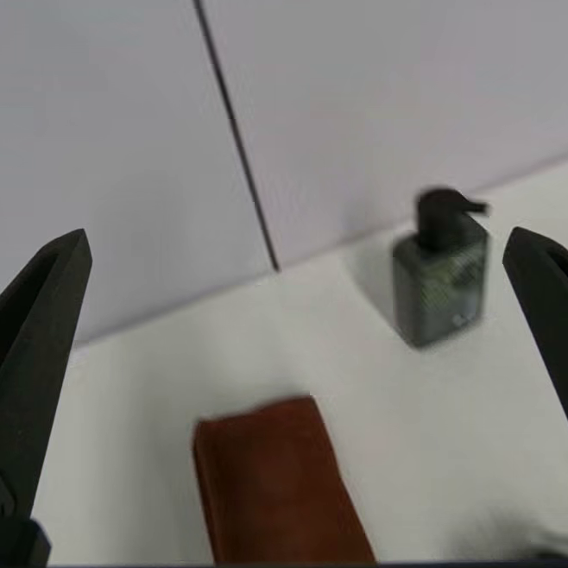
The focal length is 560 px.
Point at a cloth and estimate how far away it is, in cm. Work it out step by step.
Location: (275, 481)
Edges: (204, 514), (341, 477)
Apparent size = √((341 − 204)² + (514 − 477)²) = 142 px
Actual size ≈ 9.6 cm
Depth = focal length × actual size / apparent size = 560 × 9.6 / 142 = 37.9 cm
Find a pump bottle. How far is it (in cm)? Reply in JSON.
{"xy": [442, 272], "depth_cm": 39.4}
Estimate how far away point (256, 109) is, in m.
0.431
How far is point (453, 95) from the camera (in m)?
0.479
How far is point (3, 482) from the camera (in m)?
0.077
